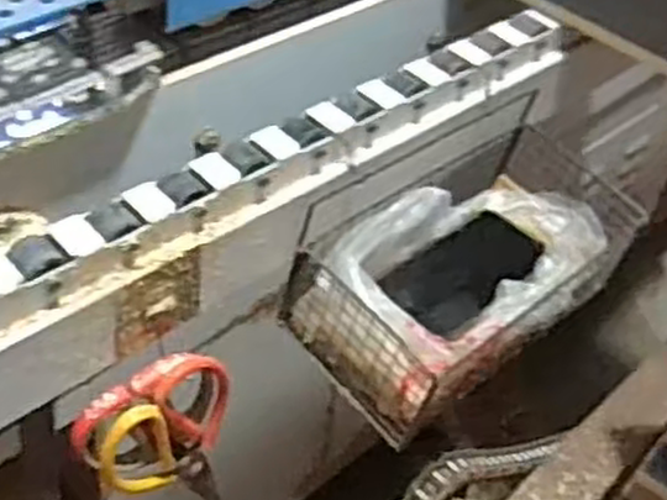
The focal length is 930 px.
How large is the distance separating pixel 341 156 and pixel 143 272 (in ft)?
0.537

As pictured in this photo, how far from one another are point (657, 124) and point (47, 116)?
44.17 inches

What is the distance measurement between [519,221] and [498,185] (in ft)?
0.140

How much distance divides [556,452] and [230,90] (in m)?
0.473

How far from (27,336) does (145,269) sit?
76 millimetres

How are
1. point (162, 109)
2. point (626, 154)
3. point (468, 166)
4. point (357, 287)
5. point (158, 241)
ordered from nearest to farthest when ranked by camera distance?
point (158, 241)
point (357, 287)
point (468, 166)
point (162, 109)
point (626, 154)

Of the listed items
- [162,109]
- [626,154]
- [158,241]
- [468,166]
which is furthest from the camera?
[626,154]

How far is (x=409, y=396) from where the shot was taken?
629mm

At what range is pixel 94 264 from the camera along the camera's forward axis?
0.517m

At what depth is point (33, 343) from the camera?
1.722 ft

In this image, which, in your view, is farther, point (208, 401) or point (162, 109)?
point (162, 109)

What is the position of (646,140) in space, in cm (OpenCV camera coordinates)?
(49.9, -17.7, 150.2)

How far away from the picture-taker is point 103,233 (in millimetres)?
521

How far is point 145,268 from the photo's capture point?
21.34 inches

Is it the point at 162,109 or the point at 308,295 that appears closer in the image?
the point at 308,295

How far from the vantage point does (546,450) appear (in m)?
0.819

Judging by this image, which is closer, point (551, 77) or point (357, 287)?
point (357, 287)

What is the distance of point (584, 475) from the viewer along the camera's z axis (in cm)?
81.2

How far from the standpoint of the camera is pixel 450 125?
71.0 centimetres

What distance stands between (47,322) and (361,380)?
237mm

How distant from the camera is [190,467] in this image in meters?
0.679

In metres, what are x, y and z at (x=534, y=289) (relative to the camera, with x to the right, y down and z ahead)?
(0.149, 0.029, 0.706)

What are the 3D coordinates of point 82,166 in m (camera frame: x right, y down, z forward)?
(-0.174, -0.058, 0.635)
